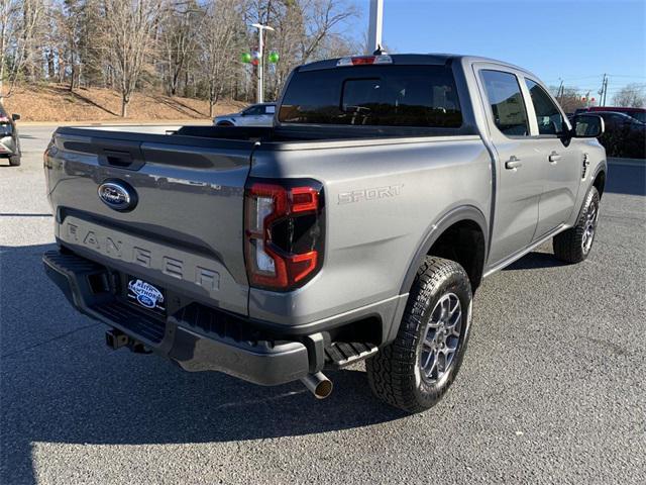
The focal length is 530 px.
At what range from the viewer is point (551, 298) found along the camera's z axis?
4848 mm

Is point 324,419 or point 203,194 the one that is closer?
point 203,194

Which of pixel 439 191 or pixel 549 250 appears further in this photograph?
pixel 549 250

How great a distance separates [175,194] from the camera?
2295 mm

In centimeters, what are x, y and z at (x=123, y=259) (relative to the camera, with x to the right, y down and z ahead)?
(-100, 8, 268)

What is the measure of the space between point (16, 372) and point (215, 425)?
1.40m

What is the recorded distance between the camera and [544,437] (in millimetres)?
2777

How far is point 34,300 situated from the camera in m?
4.39

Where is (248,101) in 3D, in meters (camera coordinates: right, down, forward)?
(-7.82, -14.84, 56.16)

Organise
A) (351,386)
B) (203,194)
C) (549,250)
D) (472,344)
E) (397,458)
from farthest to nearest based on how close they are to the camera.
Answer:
(549,250) → (472,344) → (351,386) → (397,458) → (203,194)

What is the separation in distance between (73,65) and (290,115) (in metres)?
42.3

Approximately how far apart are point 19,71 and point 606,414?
39039 millimetres

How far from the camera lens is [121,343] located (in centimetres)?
276

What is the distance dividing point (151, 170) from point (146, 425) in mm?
1367

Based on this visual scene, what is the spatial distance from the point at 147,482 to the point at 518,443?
1815 mm

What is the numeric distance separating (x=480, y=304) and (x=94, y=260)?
319 cm

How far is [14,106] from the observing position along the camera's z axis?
3291cm

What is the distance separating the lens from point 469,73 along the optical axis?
3.47 m

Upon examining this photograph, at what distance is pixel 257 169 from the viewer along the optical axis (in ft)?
6.61

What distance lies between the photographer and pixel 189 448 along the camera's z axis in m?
2.65

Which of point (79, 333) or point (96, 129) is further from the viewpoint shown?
point (79, 333)

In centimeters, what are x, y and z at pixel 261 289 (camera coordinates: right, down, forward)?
(-24, 19, 210)

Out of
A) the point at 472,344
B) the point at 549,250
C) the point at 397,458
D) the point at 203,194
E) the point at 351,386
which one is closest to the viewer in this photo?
the point at 203,194
